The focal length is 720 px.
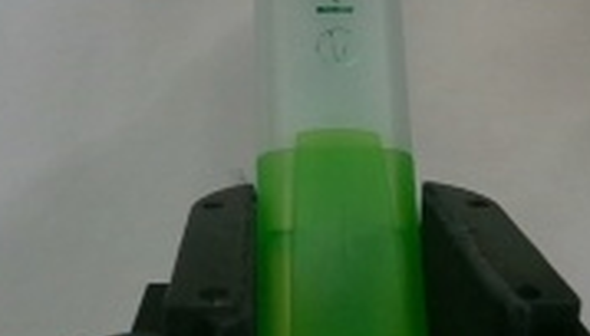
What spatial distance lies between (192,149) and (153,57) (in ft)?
0.085

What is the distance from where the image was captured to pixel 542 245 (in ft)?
0.593

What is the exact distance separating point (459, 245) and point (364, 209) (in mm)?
12

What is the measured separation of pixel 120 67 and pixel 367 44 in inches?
3.74

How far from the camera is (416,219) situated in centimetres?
9.0

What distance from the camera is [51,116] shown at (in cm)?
16.7

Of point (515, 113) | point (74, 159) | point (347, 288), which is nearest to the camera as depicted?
point (347, 288)

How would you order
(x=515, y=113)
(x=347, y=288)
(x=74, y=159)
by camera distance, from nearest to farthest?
(x=347, y=288)
(x=74, y=159)
(x=515, y=113)

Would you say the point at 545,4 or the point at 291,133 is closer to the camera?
the point at 291,133

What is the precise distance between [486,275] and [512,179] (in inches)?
4.55

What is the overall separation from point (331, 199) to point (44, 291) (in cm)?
9.1

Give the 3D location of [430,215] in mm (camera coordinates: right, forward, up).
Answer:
(17, 90, -6)

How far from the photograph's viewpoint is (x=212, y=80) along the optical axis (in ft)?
0.585

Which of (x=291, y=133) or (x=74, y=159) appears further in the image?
(x=74, y=159)

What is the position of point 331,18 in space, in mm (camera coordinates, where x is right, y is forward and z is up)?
(5, 97, 20)

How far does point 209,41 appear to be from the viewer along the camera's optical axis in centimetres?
18.2

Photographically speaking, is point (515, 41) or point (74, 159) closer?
point (74, 159)

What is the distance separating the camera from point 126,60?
0.176 m

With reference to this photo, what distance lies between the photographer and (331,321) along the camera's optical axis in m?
0.083

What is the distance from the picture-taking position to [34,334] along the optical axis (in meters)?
0.150

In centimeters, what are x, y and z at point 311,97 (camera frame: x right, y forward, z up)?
(0.2, 9.3, 0.9)

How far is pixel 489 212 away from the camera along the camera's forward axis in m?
0.090

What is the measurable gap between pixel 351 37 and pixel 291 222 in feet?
0.088
